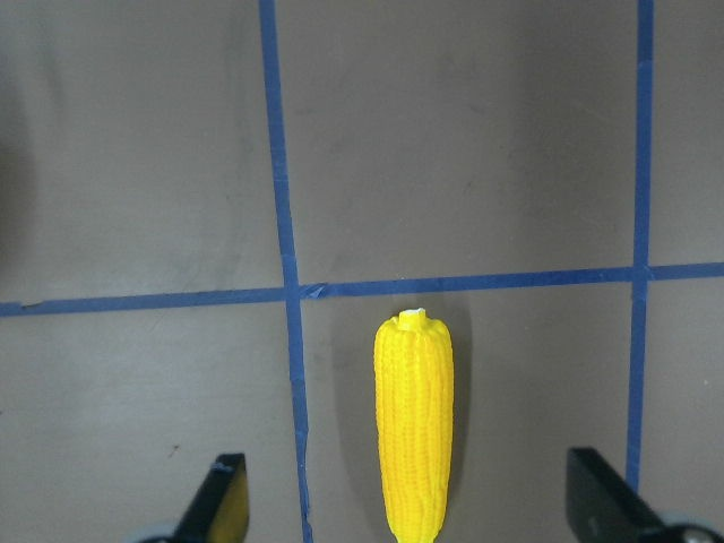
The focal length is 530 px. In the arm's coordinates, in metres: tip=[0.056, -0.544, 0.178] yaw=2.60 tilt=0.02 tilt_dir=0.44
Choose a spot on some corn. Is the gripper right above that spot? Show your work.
Corn: at (413, 347)
Spot straight below the gripper: (389, 332)
Gap right in the picture ≈ 0.014 m
Gap up in the picture ≈ -0.008 m
Picture right, in the arm's axes = (cos(yaw), sin(yaw)) = (cos(2.60), sin(2.60)) = (-0.857, 0.516)
Picture up, in the arm's axes = (-sin(yaw), cos(yaw)) = (-0.516, -0.857)
Move = gap right * picture right + gap up * picture up = 0.014 * (-0.857, 0.516) + (-0.008) * (-0.516, -0.857) = (-0.008, 0.014) m
New position = tip + move = (0.056, -0.544) + (-0.008, 0.014) = (0.048, -0.530) m
Distance to move = sqrt((-0.008)^2 + 0.014^2) = 0.016 m
Lined up (within 0.02 m)? 0.016 < 0.02, so yes
